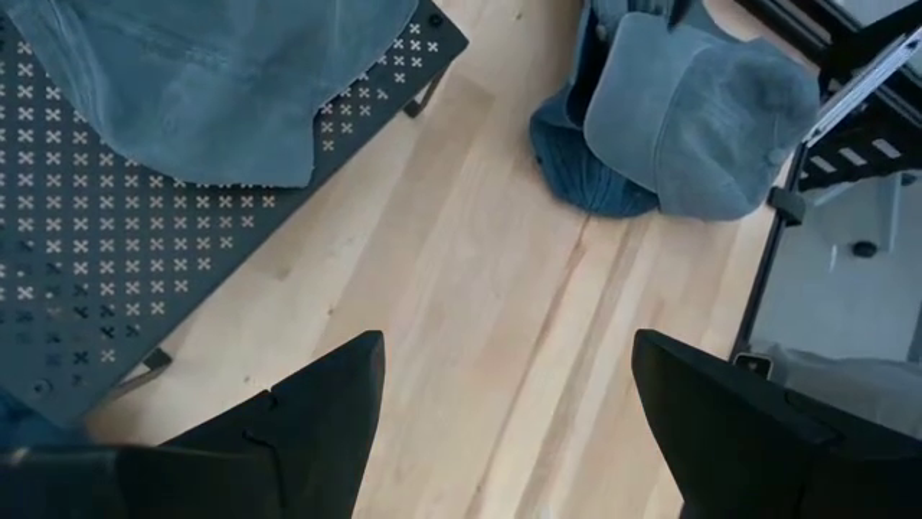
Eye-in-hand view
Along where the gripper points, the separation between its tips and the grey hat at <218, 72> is 13 centimetres.
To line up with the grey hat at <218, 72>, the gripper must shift left.
